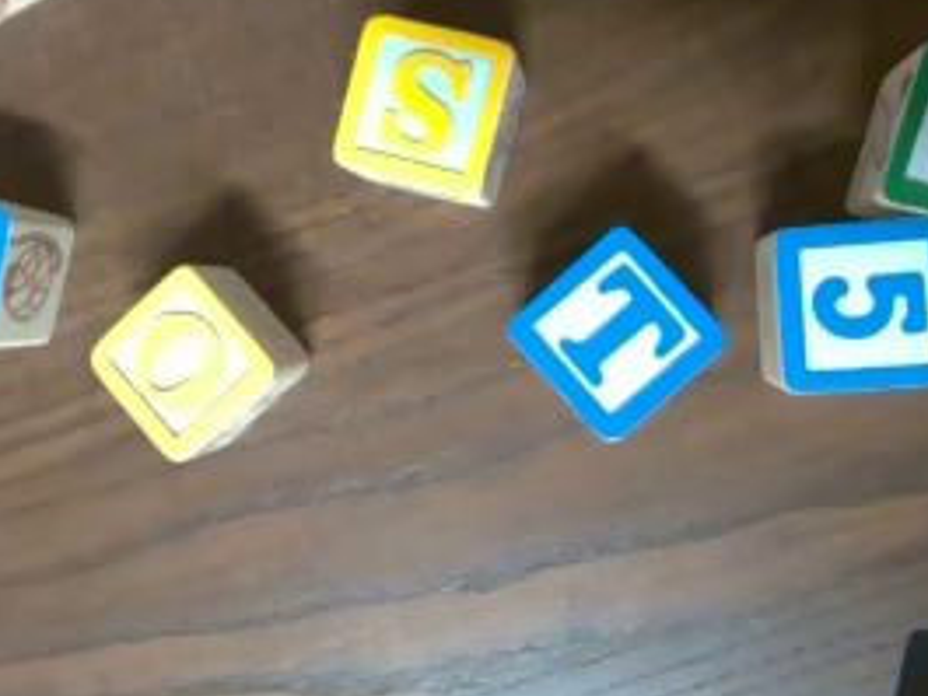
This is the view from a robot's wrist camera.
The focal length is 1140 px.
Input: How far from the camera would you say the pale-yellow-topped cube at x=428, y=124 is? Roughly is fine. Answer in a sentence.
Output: The pale-yellow-topped cube at x=428, y=124 has a depth from the camera of 9 in.
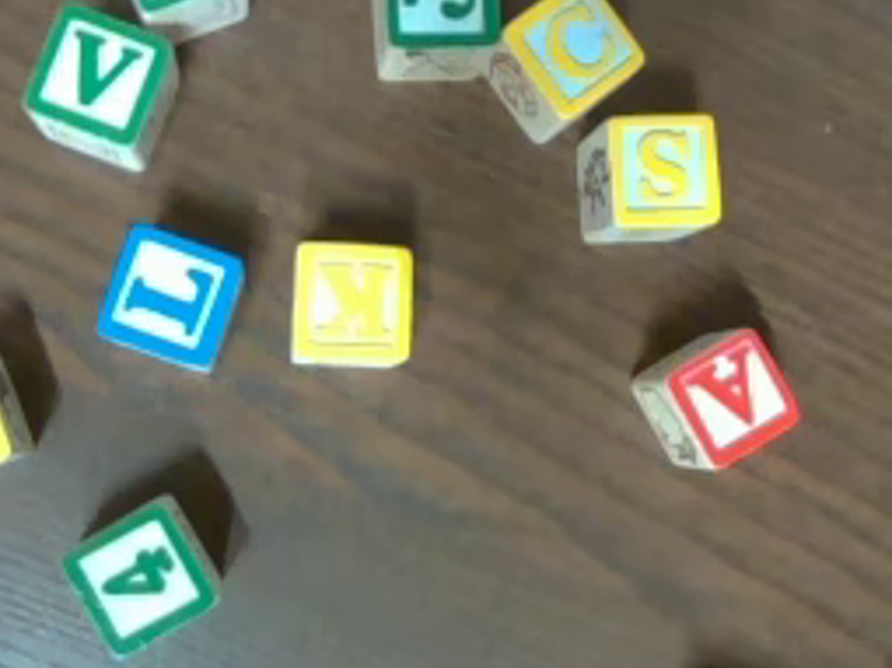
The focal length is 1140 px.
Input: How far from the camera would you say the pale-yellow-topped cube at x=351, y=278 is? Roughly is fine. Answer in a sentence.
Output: The pale-yellow-topped cube at x=351, y=278 has a depth from the camera of 12 in.
